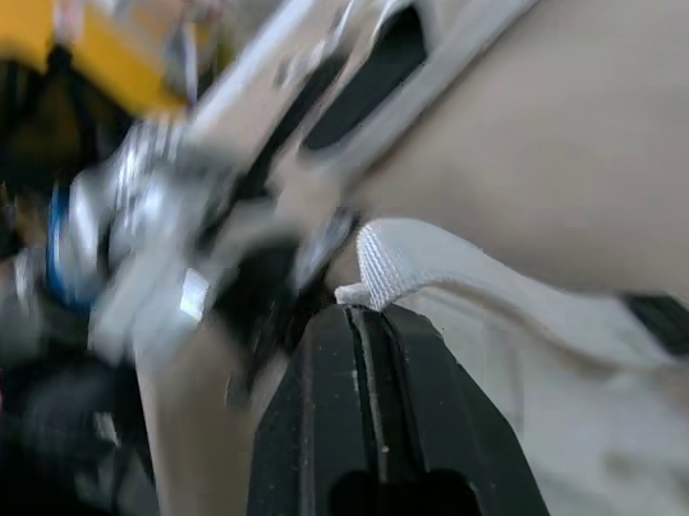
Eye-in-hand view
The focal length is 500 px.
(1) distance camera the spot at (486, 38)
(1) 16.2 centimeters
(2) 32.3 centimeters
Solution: (2) 32.3 centimeters
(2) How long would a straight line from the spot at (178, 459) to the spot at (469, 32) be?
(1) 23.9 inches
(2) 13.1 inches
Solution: (2) 13.1 inches
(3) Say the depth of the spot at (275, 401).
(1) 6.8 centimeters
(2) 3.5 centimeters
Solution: (1) 6.8 centimeters
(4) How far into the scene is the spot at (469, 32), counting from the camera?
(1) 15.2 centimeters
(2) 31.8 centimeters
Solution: (2) 31.8 centimeters
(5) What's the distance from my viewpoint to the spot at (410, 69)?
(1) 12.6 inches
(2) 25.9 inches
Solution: (1) 12.6 inches
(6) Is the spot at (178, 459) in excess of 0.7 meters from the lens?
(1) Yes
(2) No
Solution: (2) No
